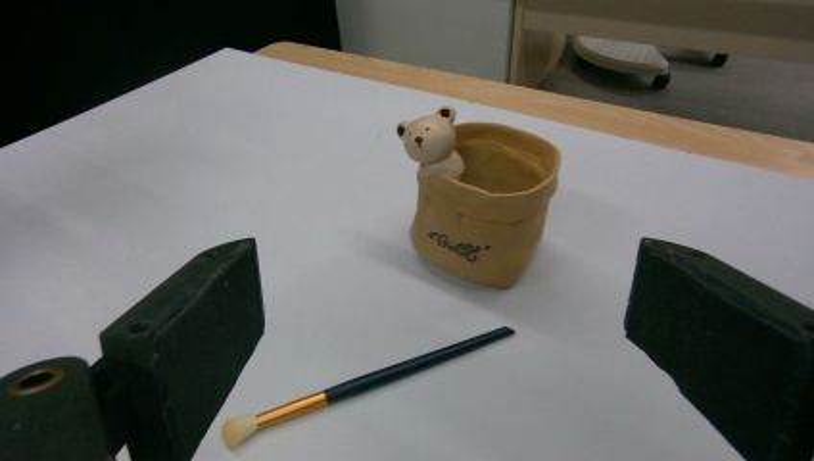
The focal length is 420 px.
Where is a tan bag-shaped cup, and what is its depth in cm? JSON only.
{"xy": [486, 214], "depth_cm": 21.7}
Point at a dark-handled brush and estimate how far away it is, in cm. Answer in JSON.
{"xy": [371, 385], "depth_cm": 21.7}
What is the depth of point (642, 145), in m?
0.355
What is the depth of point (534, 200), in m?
0.212
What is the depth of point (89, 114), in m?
0.486
